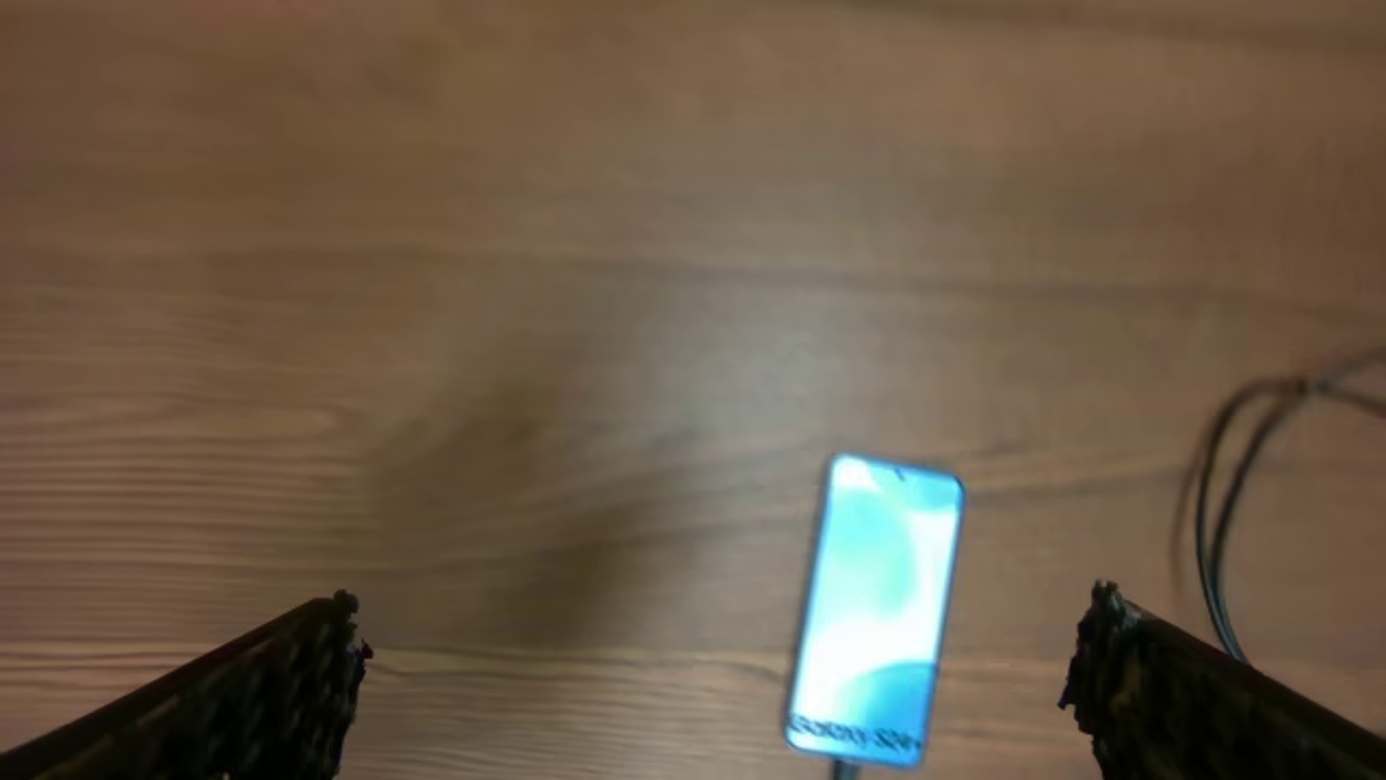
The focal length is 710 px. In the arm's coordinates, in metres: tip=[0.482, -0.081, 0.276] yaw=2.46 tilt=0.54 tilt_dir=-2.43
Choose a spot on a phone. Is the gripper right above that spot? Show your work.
Phone: pixel (893, 501)
Spot straight below the gripper: (636, 491)
Offset right in the picture ≈ 0.138 m
Offset up in the picture ≈ -0.004 m
Picture right, in the arm's axes = (cos(yaw), sin(yaw)) = (cos(2.46), sin(2.46)) = (-0.777, 0.630)
Picture up, in the arm's axes = (-sin(yaw), cos(yaw)) = (-0.630, -0.777)
Move = offset right × picture right + offset up × picture up = 0.138 × (-0.777, 0.630) + (-0.004) × (-0.630, -0.777) = (-0.105, 0.090) m
New position = tip + move = (0.482, -0.081) + (-0.105, 0.090) = (0.377, 0.009) m
Length of the move = √((-0.105)² + 0.090²) = 0.138 m
Lined up (within 0.02 m)? 0.138 ≥ 0.02, so no
